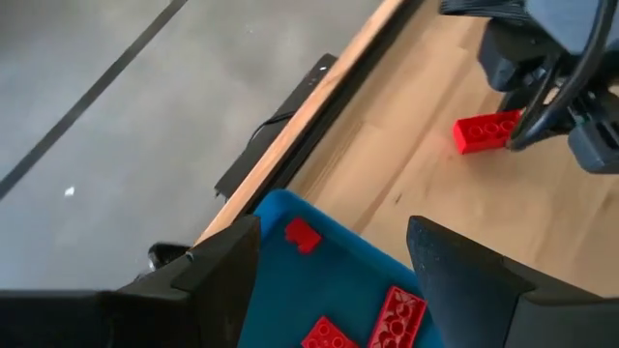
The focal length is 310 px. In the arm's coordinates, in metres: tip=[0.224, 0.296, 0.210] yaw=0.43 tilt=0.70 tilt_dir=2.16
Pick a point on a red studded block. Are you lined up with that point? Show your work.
Red studded block: pixel (302, 235)
Where the gripper would land if lowered vertically: (351, 267)
Gap right in the image ≈ -0.043 m
Gap up in the image ≈ 0.028 m
Image right, in the arm's axes = (cos(yaw), sin(yaw)) = (cos(0.43), sin(0.43)) = (0.909, 0.417)
Image up, in the arm's axes = (-sin(yaw), cos(yaw)) = (-0.417, 0.909)
Move = gap right × image right + gap up × image up = -0.043 × (0.909, 0.417) + 0.028 × (-0.417, 0.909) = (-0.051, 0.008) m
Goal = tip + move = (0.224, 0.296) + (-0.051, 0.008) = (0.173, 0.304) m
Length of the move = √((-0.051)² + 0.008²) = 0.052 m
Lined up (within 0.02 m)? 0.052 ≥ 0.02, so no
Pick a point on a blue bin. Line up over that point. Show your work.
Blue bin: pixel (332, 283)
Where the gripper would land if lowered vertically: (351, 267)
Gap right in the image ≈ -0.020 m
Gap up in the image ≈ -0.015 m
Image right, in the arm's axes = (cos(yaw), sin(yaw)) = (cos(0.43), sin(0.43)) = (0.909, 0.417)
Image up, in the arm's axes = (-sin(yaw), cos(yaw)) = (-0.417, 0.909)
Move = gap right × image right + gap up × image up = -0.020 × (0.909, 0.417) + (-0.015) × (-0.417, 0.909) = (-0.012, -0.022) m
Goal = tip + move = (0.224, 0.296) + (-0.012, -0.022) = (0.212, 0.274) m
Length of the move = √((-0.012)² + (-0.022)²) = 0.025 m
Lined up before moving (within 0.02 m)? 0.025 ≥ 0.02, so no
